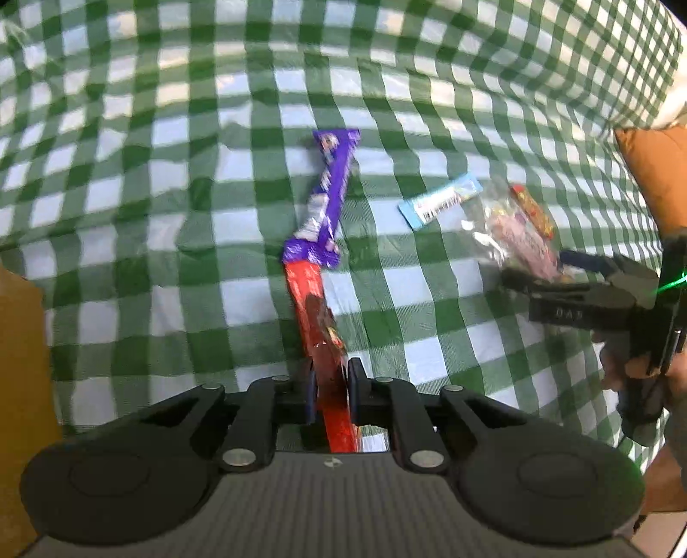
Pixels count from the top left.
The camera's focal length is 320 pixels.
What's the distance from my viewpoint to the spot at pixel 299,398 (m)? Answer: around 0.098 m
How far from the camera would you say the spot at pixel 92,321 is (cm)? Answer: around 16.8 cm
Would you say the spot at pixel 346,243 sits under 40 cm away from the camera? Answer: yes
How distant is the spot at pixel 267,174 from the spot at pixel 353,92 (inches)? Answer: around 5.7 in
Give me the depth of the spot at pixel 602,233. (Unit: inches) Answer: around 13.1 in
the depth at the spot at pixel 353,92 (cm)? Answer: around 28.5 cm
